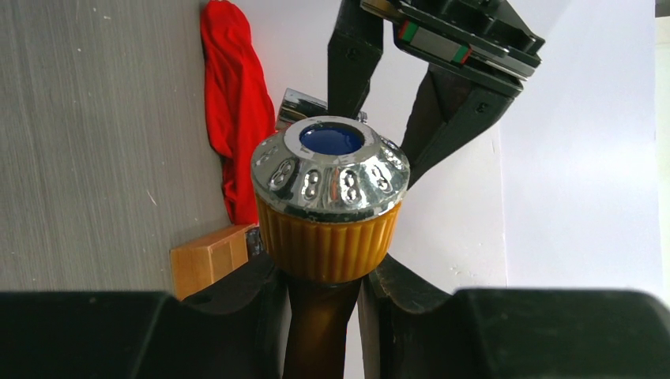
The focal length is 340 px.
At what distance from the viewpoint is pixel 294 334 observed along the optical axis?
0.332 feet

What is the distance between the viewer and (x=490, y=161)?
0.743 m

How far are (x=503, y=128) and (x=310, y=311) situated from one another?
0.767m

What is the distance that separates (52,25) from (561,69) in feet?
2.841

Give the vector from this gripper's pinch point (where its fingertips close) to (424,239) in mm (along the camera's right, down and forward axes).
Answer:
(210, 83, 603)

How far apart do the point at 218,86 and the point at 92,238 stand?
407 mm

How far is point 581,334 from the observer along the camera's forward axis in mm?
31

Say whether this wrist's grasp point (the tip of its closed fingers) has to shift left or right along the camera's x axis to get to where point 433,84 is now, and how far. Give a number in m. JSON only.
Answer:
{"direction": "right", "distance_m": 0.058}

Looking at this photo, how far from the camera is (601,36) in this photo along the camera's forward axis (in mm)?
727

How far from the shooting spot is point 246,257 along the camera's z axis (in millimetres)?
589

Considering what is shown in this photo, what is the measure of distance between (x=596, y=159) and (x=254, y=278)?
0.897 m

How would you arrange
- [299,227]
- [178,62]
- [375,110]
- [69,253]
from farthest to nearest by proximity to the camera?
[375,110], [178,62], [69,253], [299,227]

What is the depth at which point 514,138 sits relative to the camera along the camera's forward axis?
2.428 feet

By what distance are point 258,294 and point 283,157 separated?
0.031 meters

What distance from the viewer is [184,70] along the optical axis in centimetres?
51.5

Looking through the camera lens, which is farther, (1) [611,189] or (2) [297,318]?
(1) [611,189]

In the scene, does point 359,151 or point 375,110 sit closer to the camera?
point 359,151

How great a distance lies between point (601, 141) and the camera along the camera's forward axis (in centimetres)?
74.1

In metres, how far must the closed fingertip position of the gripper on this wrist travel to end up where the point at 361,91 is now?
0.066

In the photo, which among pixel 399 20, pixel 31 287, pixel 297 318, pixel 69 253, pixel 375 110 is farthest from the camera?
pixel 375 110

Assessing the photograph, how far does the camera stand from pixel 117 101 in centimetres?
33.7

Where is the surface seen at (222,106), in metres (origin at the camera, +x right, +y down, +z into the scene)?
(-0.196, -0.157, 0.617)

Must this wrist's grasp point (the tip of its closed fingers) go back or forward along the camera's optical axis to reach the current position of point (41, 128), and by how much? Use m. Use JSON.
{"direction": "forward", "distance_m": 0.094}

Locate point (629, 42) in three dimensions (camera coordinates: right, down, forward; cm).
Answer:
(64.2, -32.6, 72.8)

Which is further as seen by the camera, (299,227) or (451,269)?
(451,269)

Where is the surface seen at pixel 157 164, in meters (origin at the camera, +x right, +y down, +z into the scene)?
(-0.206, -0.035, 0.405)

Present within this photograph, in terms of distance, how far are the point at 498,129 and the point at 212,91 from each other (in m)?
0.592
